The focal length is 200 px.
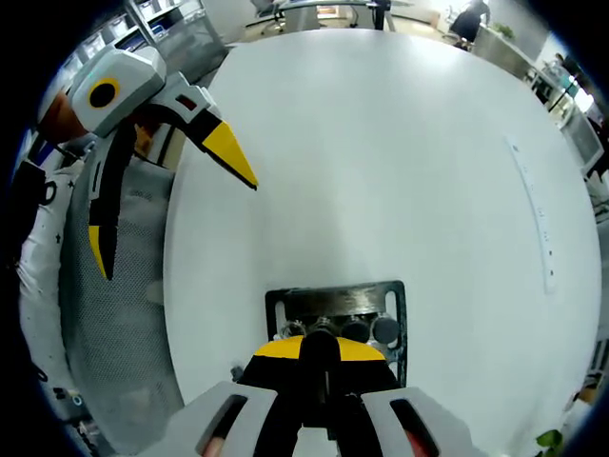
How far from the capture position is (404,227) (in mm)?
199

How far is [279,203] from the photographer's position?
0.715 feet

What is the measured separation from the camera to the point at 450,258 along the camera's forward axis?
0.186m

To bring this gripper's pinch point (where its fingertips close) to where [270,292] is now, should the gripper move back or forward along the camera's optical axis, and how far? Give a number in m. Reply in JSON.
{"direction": "forward", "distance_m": 0.069}

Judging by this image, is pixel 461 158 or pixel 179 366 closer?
pixel 179 366

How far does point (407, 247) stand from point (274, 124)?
0.769 feet

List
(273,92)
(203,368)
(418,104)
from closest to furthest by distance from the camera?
(203,368) < (418,104) < (273,92)

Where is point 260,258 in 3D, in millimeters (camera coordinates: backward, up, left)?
(-207, -17, 57)

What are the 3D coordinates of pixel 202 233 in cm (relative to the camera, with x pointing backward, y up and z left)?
(-22.1, 1.1, 13.8)

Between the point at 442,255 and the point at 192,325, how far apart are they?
300 millimetres

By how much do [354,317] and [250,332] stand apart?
4.55 inches

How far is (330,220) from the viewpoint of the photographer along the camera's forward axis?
20.8cm

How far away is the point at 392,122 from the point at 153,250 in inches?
15.23

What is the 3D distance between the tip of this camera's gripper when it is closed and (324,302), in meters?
0.029

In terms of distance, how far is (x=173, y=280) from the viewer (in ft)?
0.698

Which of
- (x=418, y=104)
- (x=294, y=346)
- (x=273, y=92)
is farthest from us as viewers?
(x=273, y=92)

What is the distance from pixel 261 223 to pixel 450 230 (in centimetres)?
21.3

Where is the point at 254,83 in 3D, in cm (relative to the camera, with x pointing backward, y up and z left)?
(-27.8, 29.6, 11.2)

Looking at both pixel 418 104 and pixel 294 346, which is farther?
pixel 418 104

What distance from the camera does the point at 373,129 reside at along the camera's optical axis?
228 mm

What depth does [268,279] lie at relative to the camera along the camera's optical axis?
0.661ft

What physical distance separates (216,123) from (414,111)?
27.6cm

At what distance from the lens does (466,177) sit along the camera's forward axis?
7.97 inches

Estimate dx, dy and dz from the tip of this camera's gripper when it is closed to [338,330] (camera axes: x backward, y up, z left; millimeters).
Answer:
(-12, -3, -13)

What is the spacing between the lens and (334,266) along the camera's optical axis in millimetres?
198

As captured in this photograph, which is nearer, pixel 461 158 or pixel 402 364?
pixel 402 364

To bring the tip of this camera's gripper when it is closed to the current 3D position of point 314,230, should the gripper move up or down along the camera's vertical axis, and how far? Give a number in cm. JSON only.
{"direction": "up", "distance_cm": 7.4}
